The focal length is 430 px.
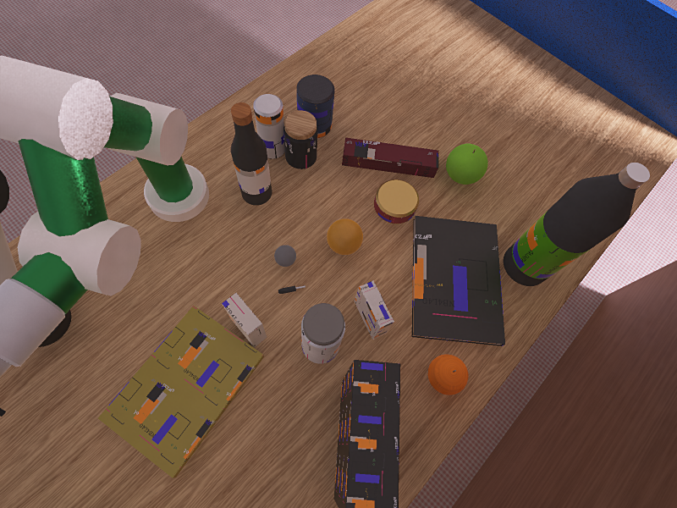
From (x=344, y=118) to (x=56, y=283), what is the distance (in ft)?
2.19

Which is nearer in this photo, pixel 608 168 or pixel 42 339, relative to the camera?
pixel 42 339

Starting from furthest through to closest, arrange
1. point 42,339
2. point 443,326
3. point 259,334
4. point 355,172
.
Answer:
point 355,172, point 443,326, point 259,334, point 42,339

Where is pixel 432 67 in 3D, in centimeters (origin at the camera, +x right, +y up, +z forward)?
(22.4, 44.4, 103.3)

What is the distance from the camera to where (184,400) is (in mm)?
680

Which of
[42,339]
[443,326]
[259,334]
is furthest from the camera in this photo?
[443,326]

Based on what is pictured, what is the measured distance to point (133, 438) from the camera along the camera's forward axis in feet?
2.15

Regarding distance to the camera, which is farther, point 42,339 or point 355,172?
point 355,172

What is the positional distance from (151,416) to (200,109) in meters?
1.36

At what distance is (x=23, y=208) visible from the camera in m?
1.50

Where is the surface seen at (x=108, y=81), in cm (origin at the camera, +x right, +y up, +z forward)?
(-92.4, 69.2, 174.7)

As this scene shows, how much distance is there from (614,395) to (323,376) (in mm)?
664

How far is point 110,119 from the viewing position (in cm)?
50.3

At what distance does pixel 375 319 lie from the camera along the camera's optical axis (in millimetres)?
691

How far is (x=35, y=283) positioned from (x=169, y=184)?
0.33m

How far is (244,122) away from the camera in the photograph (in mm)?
655

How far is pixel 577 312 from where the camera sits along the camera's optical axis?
148.4 cm

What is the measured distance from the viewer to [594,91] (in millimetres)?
1038

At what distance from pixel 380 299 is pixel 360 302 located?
0.159 feet

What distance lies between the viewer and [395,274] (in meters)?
0.81

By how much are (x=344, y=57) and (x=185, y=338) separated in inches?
28.67

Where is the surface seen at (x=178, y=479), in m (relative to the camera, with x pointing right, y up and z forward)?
(-0.241, -0.339, 0.653)

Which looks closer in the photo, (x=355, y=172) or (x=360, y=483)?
(x=360, y=483)
